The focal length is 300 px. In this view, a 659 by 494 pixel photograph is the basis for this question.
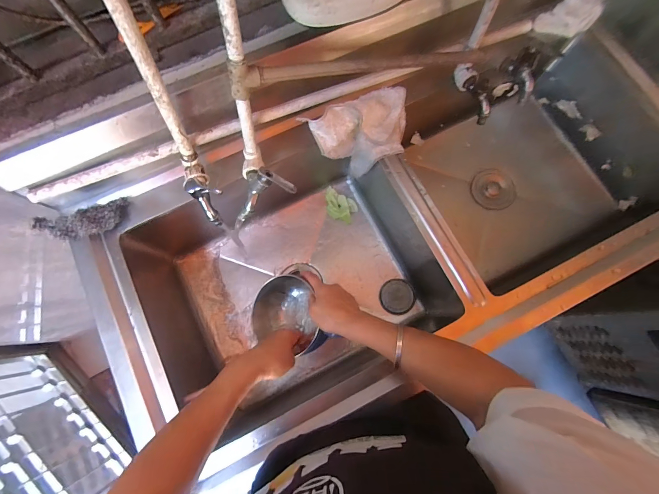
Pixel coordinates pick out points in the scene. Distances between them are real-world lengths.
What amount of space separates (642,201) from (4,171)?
1198mm

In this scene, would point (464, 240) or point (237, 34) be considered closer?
point (237, 34)

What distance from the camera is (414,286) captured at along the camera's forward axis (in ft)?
2.472

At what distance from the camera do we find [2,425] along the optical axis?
842 millimetres

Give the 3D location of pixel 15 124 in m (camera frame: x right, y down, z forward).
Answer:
(-0.492, -0.191, 0.477)

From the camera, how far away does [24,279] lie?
1.137 m

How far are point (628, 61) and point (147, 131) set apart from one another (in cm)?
109.7

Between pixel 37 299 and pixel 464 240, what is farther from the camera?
pixel 37 299

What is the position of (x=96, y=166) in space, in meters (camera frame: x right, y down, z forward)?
(-0.374, -0.129, 0.488)

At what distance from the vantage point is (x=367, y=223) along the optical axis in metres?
0.784

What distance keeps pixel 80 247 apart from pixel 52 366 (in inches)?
36.97

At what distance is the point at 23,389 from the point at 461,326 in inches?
53.85

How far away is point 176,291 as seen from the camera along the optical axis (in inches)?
26.38

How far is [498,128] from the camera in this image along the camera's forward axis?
2.774ft

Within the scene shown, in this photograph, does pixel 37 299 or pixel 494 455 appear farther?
pixel 37 299

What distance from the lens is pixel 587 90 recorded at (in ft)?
2.600

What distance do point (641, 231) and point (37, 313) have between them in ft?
6.027

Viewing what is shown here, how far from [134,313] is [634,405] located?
4.680ft

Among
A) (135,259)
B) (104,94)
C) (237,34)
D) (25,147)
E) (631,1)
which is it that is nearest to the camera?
(237,34)

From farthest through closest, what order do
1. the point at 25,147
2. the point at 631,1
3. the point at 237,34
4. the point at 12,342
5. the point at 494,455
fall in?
the point at 12,342
the point at 631,1
the point at 25,147
the point at 237,34
the point at 494,455

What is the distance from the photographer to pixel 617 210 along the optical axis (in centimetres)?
70.3

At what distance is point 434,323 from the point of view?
28.42 inches

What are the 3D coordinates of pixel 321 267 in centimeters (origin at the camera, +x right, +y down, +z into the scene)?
(-2.0, 5.3, 76.7)
